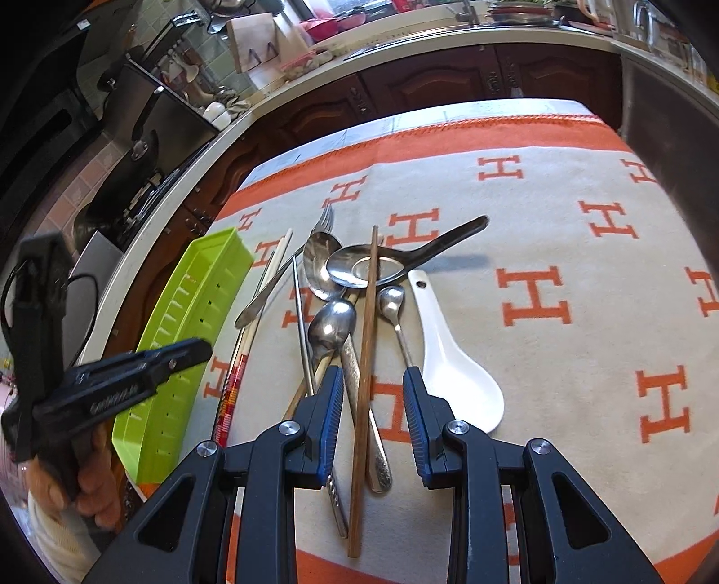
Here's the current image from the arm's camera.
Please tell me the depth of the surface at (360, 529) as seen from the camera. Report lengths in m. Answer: The surface at (360, 529) sits about 0.124 m away.
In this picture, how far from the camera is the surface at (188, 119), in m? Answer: It's roughly 0.544 m from the lens.
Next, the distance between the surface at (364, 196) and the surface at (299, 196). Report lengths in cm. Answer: 10.9 cm
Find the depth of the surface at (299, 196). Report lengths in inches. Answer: Its depth is about 13.3 in.
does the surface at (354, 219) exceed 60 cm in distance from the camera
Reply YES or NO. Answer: NO
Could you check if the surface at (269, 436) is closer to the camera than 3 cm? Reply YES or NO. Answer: NO
